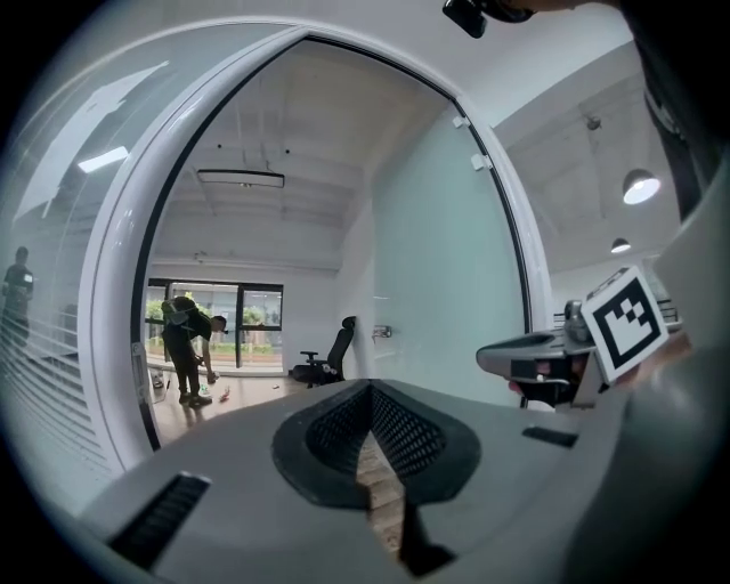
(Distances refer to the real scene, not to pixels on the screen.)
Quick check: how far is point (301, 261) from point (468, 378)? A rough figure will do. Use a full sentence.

The estimated distance from point (468, 378) to point (301, 261) is 10 feet.

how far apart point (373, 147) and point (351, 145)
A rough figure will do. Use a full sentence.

A straight line from point (373, 147) to point (351, 145) would be 1 foot long.

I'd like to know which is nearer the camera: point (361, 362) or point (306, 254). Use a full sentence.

Checking point (361, 362) against point (306, 254), the one with less depth is point (361, 362).

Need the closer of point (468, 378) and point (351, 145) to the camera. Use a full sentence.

Weighing point (468, 378) against point (351, 145) for camera distance, the nearer is point (468, 378).

